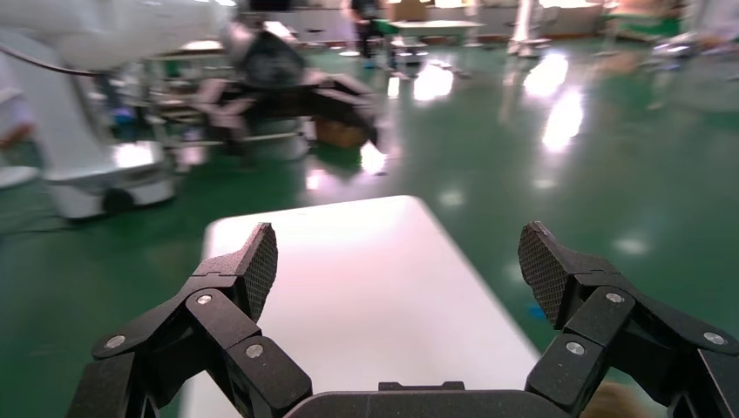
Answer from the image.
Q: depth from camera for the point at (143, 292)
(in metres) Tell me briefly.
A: Close to 1.63 m.
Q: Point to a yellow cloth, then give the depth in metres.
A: This photo doesn't show any yellow cloth.
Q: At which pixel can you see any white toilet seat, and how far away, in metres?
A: I can't spot any white toilet seat.
